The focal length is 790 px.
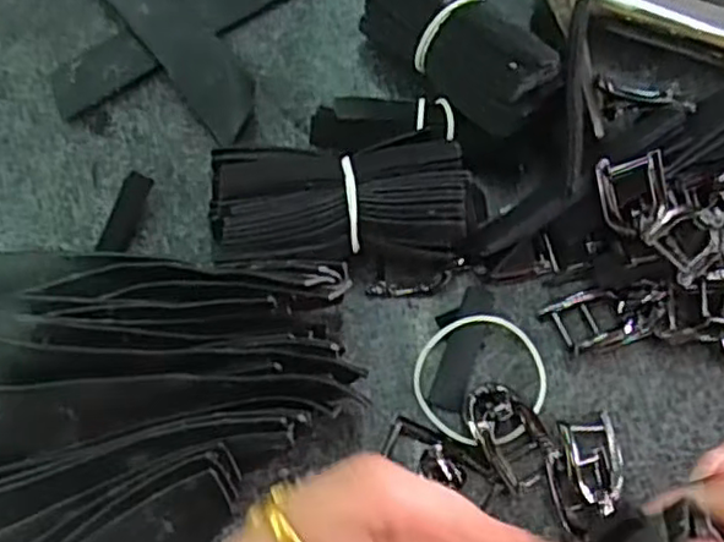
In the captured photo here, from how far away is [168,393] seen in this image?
0.251 metres

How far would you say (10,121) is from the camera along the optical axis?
32.7 cm

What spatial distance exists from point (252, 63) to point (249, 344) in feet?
0.451

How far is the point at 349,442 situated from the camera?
278mm

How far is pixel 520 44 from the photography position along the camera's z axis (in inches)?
11.09

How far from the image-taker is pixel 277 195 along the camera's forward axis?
0.279m

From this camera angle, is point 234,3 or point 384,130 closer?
point 384,130

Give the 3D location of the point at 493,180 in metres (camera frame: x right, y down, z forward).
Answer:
(0.051, -0.035, 0.313)

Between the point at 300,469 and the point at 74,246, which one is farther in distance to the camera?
the point at 74,246

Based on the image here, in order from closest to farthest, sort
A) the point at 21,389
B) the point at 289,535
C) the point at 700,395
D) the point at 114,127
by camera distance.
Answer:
the point at 289,535
the point at 21,389
the point at 700,395
the point at 114,127

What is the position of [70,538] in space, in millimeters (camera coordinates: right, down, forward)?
(-93, 86, 250)

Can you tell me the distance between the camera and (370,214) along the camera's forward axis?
0.910 feet

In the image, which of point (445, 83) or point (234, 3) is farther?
point (234, 3)

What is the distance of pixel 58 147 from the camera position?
323 mm

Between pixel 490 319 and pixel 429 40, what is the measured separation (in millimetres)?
109

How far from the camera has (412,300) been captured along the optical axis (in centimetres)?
29.8

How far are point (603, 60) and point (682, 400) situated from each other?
5.64 inches

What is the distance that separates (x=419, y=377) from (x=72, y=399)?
0.389 feet

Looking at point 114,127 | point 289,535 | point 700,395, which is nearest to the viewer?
point 289,535

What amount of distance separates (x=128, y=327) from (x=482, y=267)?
0.429 feet

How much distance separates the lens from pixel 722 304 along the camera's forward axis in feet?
0.940

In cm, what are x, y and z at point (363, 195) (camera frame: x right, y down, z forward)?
(0.0, -2.6, 27.7)

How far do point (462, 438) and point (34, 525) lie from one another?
145 mm
